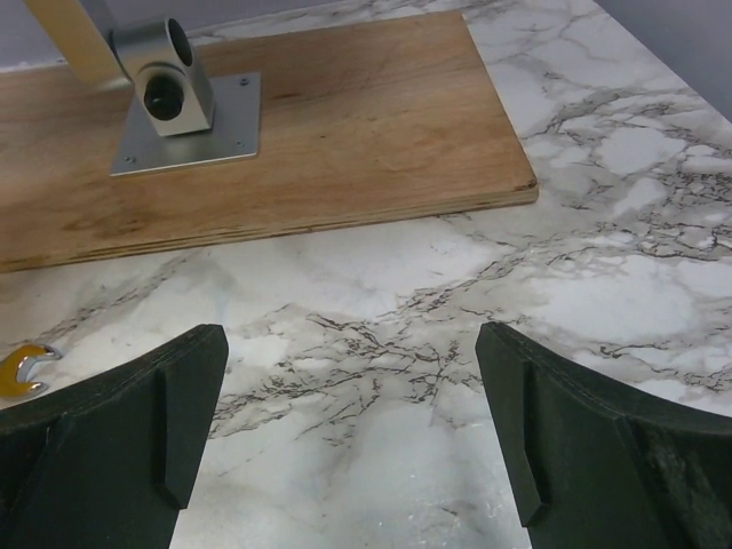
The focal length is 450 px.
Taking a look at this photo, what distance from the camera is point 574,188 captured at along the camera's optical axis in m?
0.275

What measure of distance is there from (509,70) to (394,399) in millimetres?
281

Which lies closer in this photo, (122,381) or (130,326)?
(122,381)

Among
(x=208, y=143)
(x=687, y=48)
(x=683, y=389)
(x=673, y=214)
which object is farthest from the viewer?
(x=687, y=48)

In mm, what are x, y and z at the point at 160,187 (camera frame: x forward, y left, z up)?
(288, 135, 58)

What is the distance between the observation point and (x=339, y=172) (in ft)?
0.931

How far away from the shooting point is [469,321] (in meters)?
0.230

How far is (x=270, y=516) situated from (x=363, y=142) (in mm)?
223

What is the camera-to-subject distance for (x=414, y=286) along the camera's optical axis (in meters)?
0.244

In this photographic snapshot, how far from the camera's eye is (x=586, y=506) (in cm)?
7.9

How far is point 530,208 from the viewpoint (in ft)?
0.883

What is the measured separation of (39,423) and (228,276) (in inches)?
7.58

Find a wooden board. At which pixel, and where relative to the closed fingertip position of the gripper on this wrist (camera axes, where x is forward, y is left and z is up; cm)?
(344, 137), offset (15.3, 1.0, 11.3)

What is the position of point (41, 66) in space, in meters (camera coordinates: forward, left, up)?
(0.430, 0.317, 0.203)

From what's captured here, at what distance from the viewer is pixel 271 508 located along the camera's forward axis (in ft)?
0.615

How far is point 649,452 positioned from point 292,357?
0.601 feet

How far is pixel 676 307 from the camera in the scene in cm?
22.5

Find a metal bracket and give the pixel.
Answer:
(173,96)

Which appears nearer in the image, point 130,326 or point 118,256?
point 130,326
